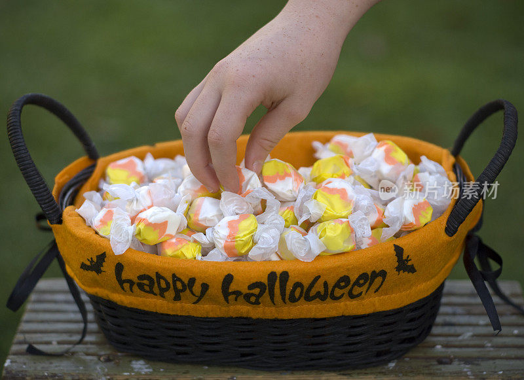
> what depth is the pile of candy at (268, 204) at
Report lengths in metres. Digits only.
0.542
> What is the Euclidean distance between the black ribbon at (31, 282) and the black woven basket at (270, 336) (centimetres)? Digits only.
17.5
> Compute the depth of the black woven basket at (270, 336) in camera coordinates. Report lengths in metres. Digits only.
0.519
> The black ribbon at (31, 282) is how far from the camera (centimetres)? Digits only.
55.2
